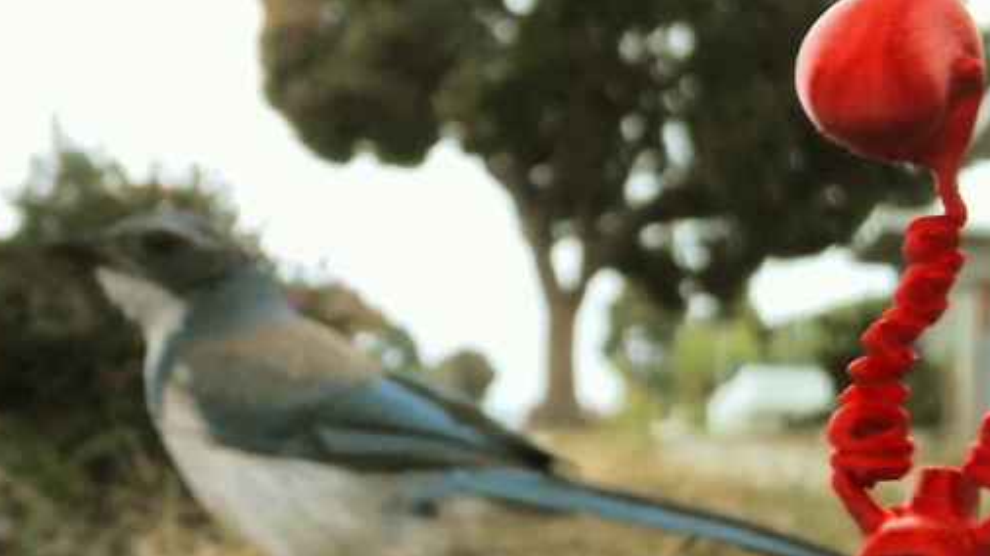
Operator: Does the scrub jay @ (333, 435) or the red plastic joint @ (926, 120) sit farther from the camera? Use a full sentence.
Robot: Of the scrub jay @ (333, 435) and the red plastic joint @ (926, 120), the camera is farther from the scrub jay.
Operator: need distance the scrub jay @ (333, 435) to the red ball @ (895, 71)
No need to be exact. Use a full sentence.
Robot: The red ball @ (895, 71) lies at a distance from the scrub jay @ (333, 435) of about 24 cm.
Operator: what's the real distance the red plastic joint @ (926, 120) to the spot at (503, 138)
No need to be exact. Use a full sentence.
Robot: From the red plastic joint @ (926, 120) to the spot at (503, 138) it is 32 cm.
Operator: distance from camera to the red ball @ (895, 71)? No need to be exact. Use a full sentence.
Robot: The z-distance from the camera to the red ball @ (895, 71) is 37 cm.
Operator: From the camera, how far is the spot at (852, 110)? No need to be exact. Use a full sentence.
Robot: From the lens, the spot at (852, 110) is about 38 cm away.
